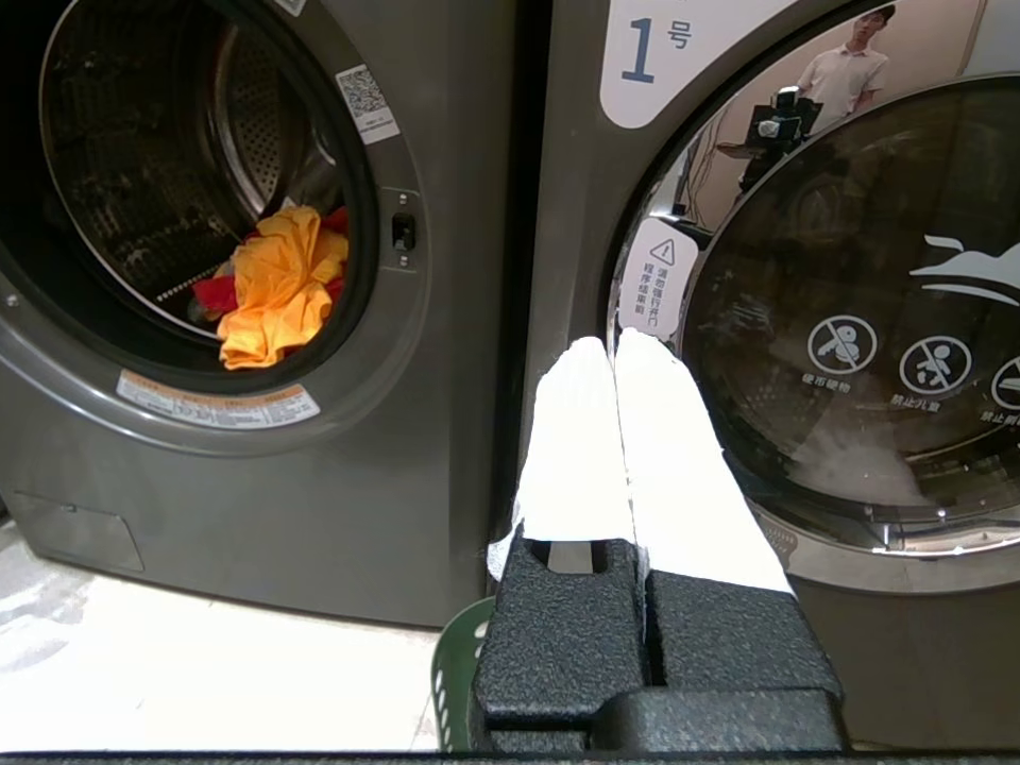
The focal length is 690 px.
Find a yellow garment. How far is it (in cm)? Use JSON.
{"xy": [290, 258], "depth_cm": 82.0}
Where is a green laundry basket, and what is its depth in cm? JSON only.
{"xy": [451, 667], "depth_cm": 59.9}
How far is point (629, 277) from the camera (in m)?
0.563
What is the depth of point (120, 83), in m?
0.907
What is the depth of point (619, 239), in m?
0.554
